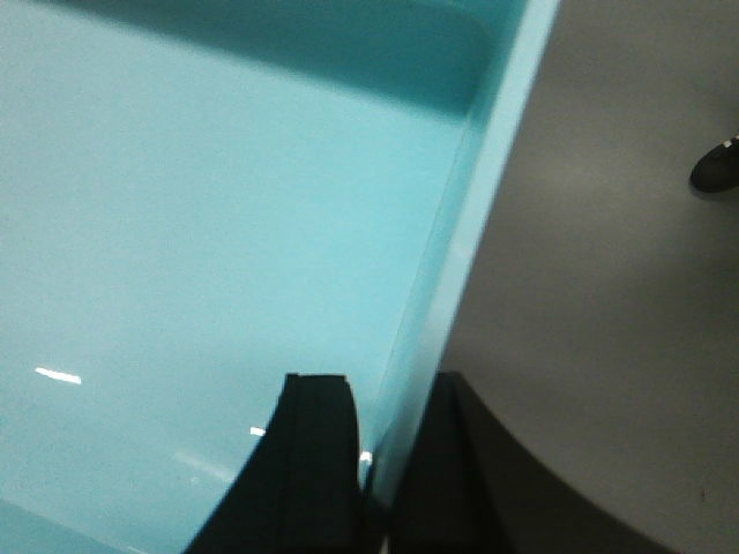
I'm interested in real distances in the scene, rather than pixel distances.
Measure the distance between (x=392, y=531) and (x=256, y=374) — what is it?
12.6 cm

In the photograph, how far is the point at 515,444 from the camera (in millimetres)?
87

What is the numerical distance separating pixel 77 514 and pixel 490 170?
0.186m

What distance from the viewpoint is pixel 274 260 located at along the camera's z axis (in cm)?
19.8

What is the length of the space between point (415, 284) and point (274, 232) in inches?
2.05

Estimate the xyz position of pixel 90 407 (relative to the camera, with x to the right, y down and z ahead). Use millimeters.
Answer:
(-97, 52, 201)

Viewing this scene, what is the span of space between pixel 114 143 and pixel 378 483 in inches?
6.48

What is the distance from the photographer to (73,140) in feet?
0.675

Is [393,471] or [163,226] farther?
[163,226]

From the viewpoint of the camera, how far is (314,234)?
7.78 inches

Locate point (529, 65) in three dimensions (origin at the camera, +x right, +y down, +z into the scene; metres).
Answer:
(0.030, -0.036, 0.107)

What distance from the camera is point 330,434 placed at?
0.294 ft

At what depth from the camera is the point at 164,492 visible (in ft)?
0.644

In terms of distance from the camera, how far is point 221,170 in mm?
200

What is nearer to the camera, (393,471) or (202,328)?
(393,471)

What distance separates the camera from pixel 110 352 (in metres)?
0.201

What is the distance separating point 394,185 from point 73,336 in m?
0.124

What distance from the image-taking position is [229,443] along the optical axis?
198 mm

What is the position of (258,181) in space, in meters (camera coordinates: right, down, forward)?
(-0.038, -0.027, 0.199)
